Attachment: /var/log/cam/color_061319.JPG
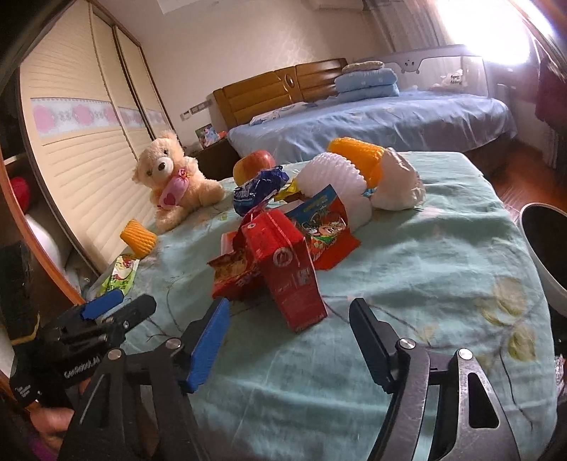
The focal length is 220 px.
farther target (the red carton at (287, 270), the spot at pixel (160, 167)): The spot at pixel (160, 167).
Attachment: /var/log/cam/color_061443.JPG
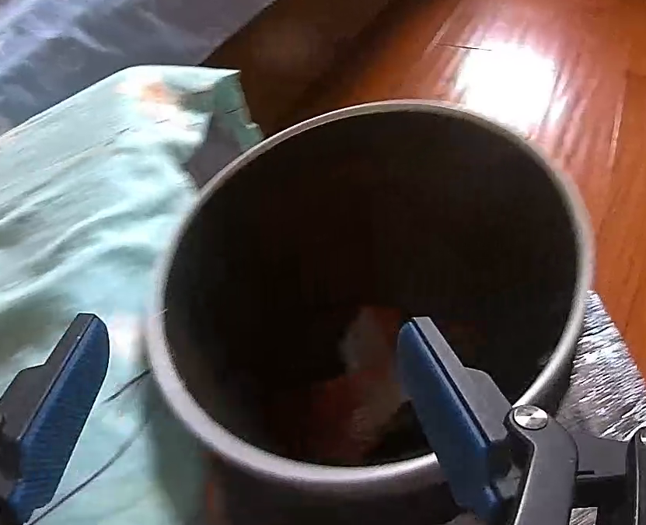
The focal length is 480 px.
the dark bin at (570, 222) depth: 0.183 m.
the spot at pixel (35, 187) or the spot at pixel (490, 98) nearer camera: The spot at pixel (35, 187).
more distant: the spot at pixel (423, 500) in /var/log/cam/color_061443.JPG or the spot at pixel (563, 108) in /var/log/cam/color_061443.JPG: The spot at pixel (563, 108) in /var/log/cam/color_061443.JPG.
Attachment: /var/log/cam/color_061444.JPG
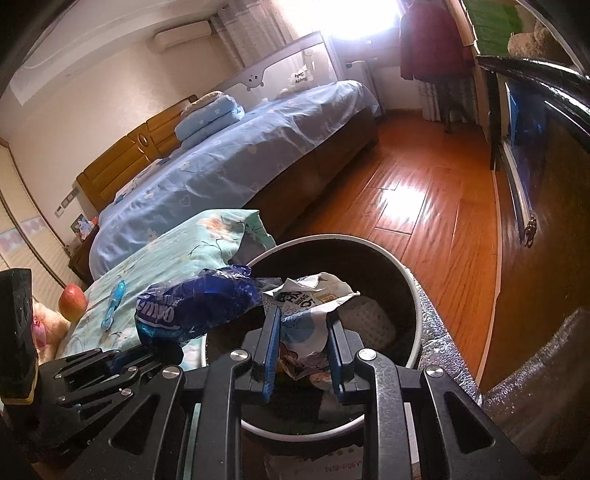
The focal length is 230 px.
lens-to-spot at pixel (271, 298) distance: 0.126 m.
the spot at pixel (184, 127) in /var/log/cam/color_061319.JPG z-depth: 1.985 m.
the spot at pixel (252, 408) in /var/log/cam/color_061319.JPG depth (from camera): 0.121 m.
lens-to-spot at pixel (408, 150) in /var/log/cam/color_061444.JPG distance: 1.235 m.
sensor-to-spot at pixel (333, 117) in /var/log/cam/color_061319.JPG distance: 0.590 m.
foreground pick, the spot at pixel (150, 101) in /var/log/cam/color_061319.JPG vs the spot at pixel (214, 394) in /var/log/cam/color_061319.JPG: The spot at pixel (214, 394) in /var/log/cam/color_061319.JPG.
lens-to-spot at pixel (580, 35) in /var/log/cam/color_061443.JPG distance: 0.948 m.
